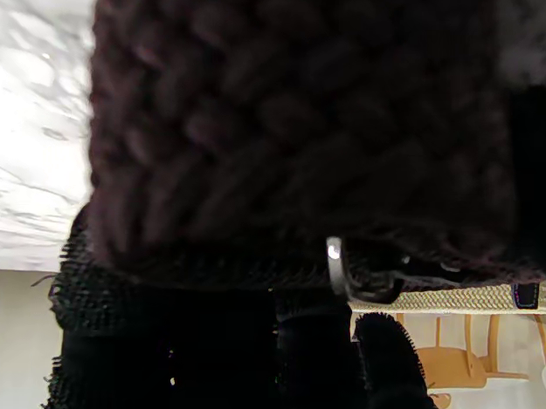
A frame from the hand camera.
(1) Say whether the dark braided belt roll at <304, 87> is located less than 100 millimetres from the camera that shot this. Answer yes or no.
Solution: yes
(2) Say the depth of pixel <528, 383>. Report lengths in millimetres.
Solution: 699 millimetres
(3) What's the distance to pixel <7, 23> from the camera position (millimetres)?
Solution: 83 millimetres
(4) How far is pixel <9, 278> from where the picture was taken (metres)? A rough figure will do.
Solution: 0.57 metres
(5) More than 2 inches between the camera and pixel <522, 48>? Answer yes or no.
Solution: yes
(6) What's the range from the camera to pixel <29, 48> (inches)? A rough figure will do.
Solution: 4 inches
